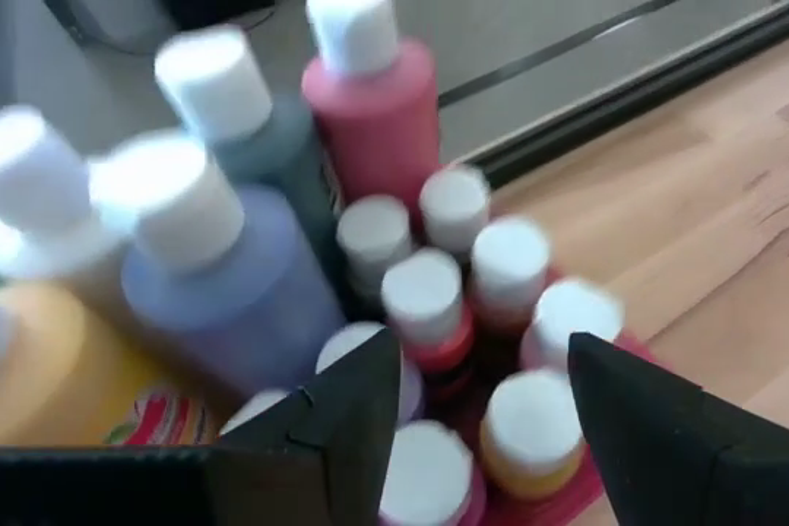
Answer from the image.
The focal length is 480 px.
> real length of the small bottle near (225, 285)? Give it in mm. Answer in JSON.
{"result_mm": 72}
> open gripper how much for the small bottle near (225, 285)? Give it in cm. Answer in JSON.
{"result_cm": 4.9}
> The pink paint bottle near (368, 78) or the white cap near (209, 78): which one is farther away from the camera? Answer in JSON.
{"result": "pink paint bottle"}
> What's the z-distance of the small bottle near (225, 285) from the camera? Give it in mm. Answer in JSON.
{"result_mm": 120}
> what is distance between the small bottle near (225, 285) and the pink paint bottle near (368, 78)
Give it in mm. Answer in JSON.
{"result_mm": 88}
